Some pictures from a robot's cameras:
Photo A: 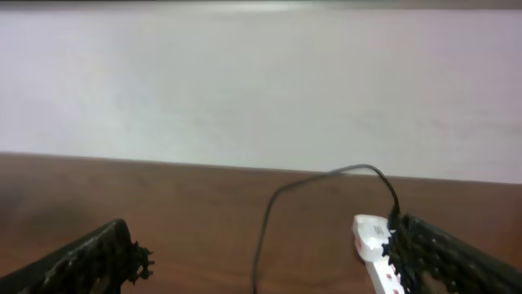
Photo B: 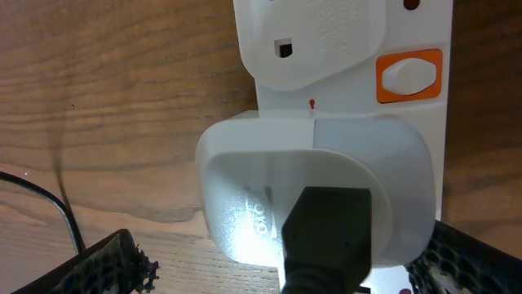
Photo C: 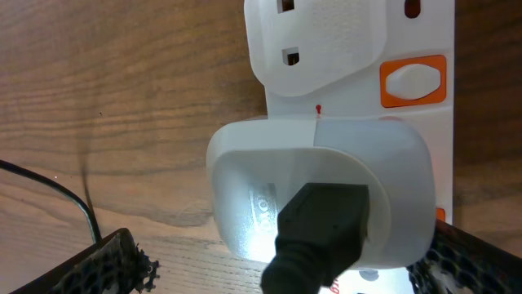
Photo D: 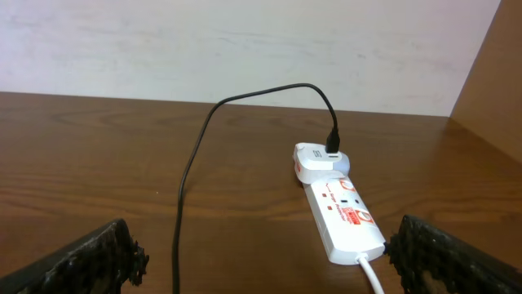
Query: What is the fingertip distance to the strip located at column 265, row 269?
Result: 0.193m
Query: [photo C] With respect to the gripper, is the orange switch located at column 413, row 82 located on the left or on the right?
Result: right
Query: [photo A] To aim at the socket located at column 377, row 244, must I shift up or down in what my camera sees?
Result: down
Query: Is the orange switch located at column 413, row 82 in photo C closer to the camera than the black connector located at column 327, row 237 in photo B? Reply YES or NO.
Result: NO
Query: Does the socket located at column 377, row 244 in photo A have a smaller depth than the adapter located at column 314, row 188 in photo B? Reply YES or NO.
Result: NO
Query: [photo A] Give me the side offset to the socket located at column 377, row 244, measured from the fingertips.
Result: right by 0.150m
